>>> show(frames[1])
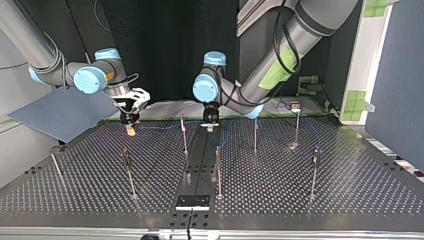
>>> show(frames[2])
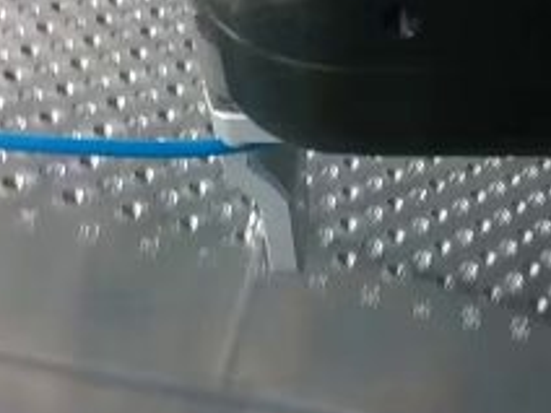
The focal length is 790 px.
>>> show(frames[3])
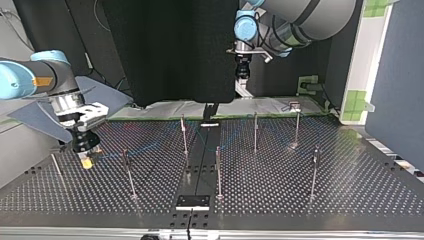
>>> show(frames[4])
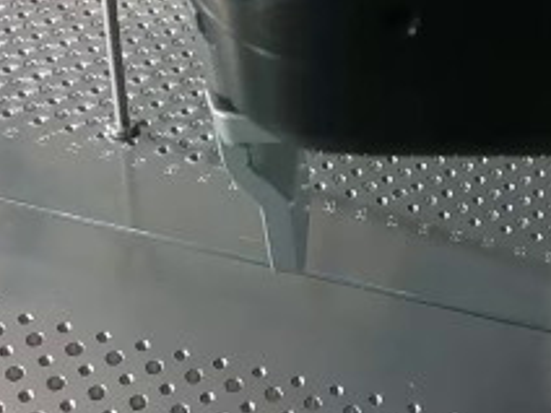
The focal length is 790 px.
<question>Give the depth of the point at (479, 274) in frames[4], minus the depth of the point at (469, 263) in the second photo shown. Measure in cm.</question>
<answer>14.0 cm</answer>
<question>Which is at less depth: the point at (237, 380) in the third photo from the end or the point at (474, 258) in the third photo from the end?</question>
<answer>The point at (237, 380) in the third photo from the end</answer>
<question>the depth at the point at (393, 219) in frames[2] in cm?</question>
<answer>32.4 cm</answer>
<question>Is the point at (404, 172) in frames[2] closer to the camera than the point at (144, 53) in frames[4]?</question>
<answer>Yes</answer>
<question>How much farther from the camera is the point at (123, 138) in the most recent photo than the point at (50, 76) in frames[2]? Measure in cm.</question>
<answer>17.6 cm</answer>
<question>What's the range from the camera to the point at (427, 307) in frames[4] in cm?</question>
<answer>43.7 cm</answer>
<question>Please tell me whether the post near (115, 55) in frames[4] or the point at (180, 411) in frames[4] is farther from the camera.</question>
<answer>The post near (115, 55) in frames[4]</answer>
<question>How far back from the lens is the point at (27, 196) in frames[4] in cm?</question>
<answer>47.9 cm</answer>
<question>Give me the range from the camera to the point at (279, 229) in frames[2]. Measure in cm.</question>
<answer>16.8 cm</answer>
